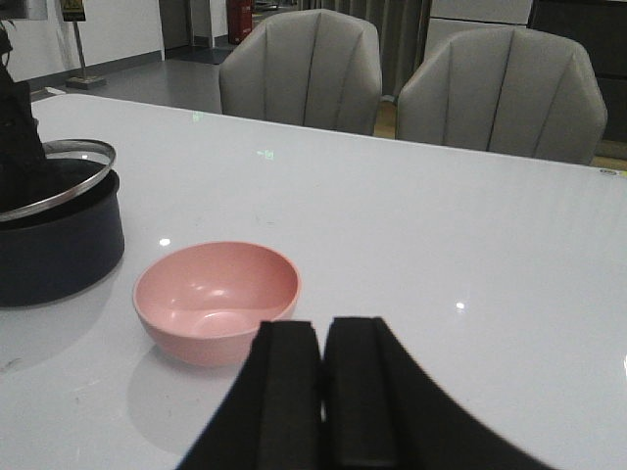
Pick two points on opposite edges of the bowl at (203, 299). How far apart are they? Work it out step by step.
True size ≈ 13.0 cm
Edge pixels: (159, 347), (268, 247)
Apparent size = √((268 − 159)² + (347 − 247)²) = 148 px
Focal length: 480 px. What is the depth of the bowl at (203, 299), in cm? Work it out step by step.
Depth = focal length × true size / apparent size = 480 × 13.0 / 148 = 42.2 cm
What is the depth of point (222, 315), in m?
0.436
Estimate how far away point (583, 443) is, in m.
0.343
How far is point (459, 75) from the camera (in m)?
1.192
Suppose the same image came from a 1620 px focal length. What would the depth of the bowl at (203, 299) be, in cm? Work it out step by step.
Depth = focal length × true size / apparent size = 1620 × 13.0 / 148 = 142.3 cm
